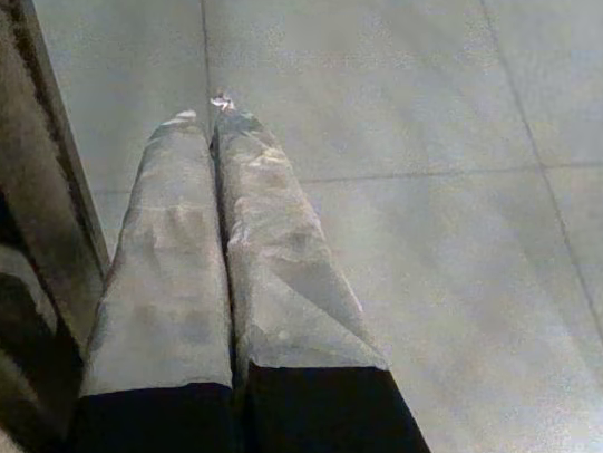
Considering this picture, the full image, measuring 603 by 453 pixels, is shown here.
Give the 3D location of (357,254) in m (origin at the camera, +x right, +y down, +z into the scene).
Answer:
(0.087, 0.047, 1.290)

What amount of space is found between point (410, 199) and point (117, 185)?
0.520 metres

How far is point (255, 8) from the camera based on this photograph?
1.508 m

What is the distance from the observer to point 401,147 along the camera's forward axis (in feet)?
4.576

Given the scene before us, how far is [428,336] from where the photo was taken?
1.241 metres

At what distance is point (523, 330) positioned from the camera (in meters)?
1.261

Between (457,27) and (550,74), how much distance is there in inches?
7.68

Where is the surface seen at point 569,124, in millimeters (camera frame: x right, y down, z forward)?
(477, -191, 1450)

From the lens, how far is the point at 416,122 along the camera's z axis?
142.3cm

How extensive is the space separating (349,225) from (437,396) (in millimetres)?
310

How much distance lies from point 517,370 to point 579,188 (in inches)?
14.32

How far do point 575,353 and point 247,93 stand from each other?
0.697 m

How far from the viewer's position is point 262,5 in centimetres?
151.3

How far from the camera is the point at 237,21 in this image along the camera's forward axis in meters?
1.489

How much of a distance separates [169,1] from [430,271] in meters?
0.761

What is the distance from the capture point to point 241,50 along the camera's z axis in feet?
4.776

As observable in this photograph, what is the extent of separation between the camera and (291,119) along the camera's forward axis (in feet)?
4.566

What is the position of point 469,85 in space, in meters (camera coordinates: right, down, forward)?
(0.312, -0.273, 1.470)
